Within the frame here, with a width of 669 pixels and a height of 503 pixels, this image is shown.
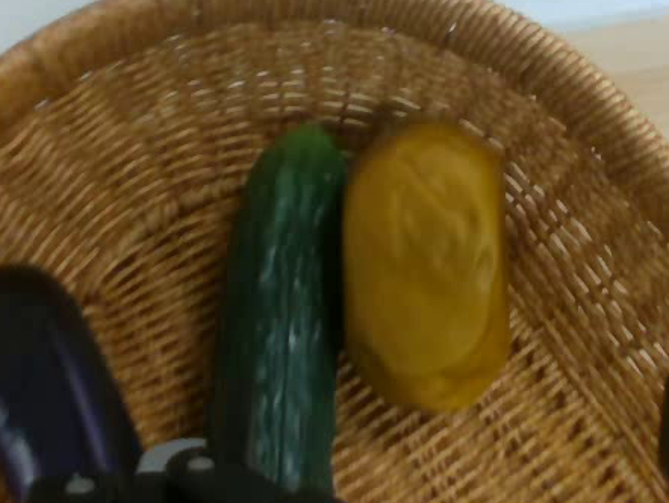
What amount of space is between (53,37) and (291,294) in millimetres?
106

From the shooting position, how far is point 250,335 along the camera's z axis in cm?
27.7

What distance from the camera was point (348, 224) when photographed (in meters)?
0.273

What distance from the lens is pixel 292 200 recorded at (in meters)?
0.290

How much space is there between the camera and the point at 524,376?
0.311 m

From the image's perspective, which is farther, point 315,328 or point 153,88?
point 153,88

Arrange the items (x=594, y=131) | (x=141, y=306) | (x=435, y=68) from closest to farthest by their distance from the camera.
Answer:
(x=594, y=131)
(x=435, y=68)
(x=141, y=306)

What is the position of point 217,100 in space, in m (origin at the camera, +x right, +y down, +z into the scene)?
(-0.041, -0.053, 0.320)

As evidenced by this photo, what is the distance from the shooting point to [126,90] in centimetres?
30.3

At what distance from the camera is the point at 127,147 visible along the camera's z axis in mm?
325

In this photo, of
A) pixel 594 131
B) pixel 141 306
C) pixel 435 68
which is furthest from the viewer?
pixel 141 306

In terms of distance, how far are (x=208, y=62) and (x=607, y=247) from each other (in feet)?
0.465

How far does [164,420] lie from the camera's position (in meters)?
0.316

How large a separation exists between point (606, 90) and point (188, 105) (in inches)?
5.52

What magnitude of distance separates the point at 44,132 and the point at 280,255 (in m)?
0.089

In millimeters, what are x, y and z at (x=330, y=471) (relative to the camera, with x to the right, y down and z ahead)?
(-1, 67, 282)

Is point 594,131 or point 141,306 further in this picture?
point 141,306

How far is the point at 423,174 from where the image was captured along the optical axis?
10.61 inches

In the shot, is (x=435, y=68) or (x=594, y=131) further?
(x=435, y=68)

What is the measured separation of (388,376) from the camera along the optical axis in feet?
0.870

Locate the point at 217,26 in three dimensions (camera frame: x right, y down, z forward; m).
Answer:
(-0.038, -0.072, 0.291)

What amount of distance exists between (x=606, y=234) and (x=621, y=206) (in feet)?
0.044

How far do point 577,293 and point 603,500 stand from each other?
67 mm
